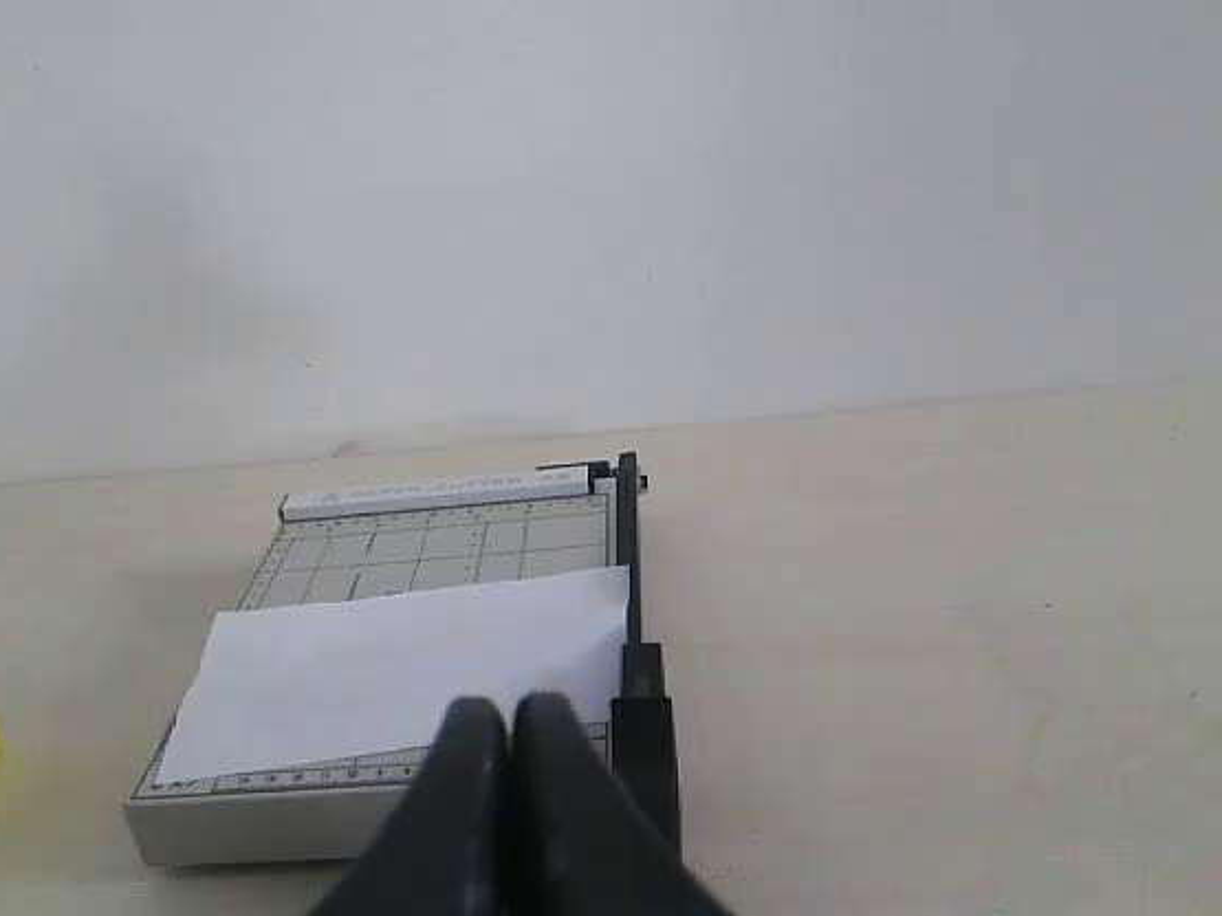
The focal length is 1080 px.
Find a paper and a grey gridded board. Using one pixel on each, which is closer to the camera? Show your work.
Paper: pixel (300, 683), depth ≈ 43.9 cm
Grey gridded board: pixel (320, 809), depth ≈ 38.3 cm
Compare the depths: 38.3 < 43.9
Closer: grey gridded board
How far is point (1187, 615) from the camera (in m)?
0.454
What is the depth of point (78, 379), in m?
0.725
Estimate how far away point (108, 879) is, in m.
0.413
